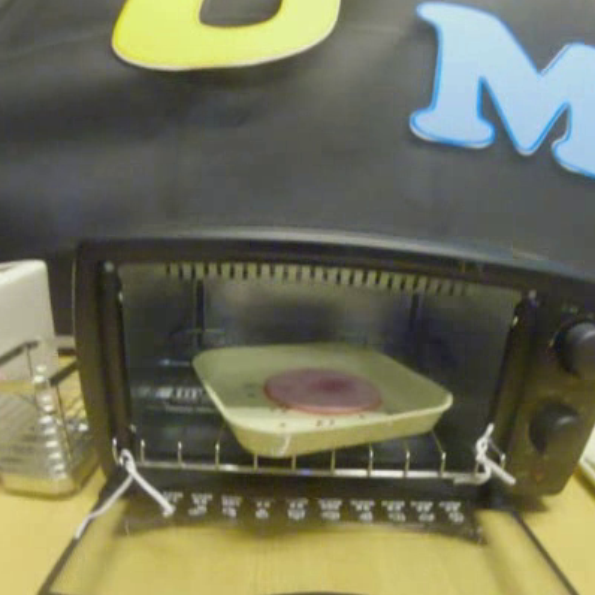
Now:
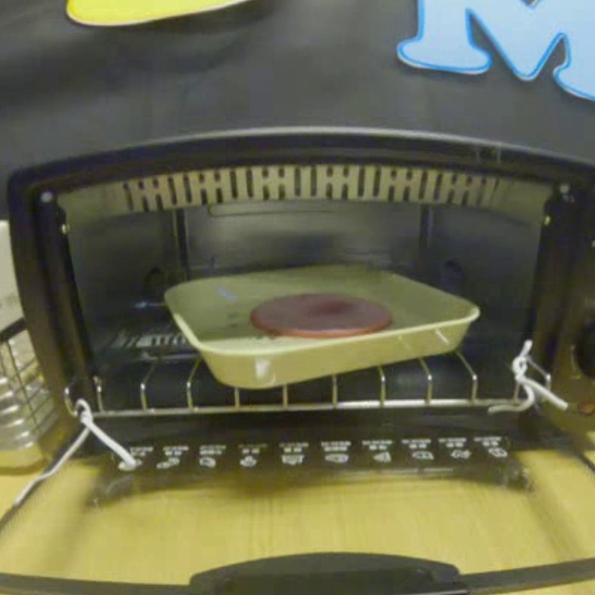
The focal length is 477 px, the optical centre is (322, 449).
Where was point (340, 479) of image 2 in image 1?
[330, 528]
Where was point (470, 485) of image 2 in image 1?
[435, 538]
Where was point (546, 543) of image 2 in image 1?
[495, 589]
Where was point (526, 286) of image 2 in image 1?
[493, 377]
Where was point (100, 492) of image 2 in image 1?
[131, 524]
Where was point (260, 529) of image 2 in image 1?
[264, 566]
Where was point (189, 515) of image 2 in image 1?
[205, 549]
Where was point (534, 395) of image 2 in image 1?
[490, 472]
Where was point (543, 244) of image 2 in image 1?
[509, 342]
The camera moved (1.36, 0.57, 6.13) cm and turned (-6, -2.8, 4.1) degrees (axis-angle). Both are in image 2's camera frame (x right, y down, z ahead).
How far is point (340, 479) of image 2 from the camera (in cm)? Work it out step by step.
Same point in image 1: (330, 528)
Lens distortion: too large to triangulate
Depth by eye ≈ 27.4 cm
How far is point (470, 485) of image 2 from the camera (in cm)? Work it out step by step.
Same point in image 1: (435, 538)
Lens distortion: too large to triangulate
Depth by eye ≈ 26.6 cm
